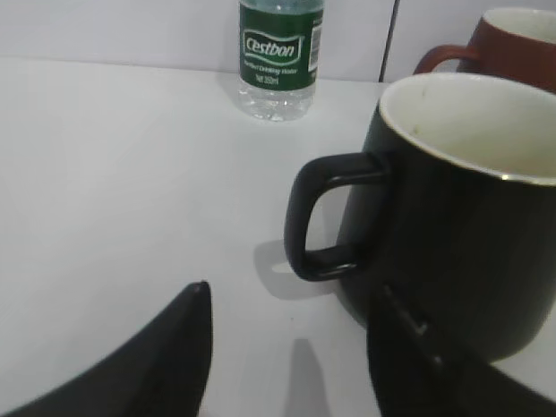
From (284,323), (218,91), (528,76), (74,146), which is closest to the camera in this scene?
(284,323)

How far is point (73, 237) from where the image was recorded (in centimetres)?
22.0

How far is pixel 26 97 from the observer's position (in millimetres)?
337

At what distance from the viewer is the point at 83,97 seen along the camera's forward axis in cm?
34.4

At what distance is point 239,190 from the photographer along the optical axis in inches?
10.18

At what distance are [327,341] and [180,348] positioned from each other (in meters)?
0.103

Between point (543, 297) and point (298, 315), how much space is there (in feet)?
0.304

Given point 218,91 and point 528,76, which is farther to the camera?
point 218,91

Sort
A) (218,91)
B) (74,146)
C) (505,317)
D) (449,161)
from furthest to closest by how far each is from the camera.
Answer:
(218,91), (74,146), (505,317), (449,161)

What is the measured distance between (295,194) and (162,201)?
0.114 m

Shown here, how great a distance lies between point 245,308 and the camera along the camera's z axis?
0.629ft

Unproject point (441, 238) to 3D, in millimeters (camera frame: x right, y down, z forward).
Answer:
(54, 10, 145)

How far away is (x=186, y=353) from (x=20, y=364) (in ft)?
0.355

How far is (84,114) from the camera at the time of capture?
32.0 centimetres

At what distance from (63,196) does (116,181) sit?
2.9cm

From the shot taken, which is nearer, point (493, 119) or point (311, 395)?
point (311, 395)

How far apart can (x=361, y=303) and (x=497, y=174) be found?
8.0 centimetres

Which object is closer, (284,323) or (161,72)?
(284,323)

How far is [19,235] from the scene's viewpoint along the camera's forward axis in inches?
8.64

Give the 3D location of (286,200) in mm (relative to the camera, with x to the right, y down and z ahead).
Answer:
(5, -4, 253)

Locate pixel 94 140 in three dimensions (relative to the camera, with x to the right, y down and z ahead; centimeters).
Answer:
(-12.2, -4.6, 29.5)

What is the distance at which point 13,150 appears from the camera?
27.9cm

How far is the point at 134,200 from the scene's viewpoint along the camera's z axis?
24.6 cm
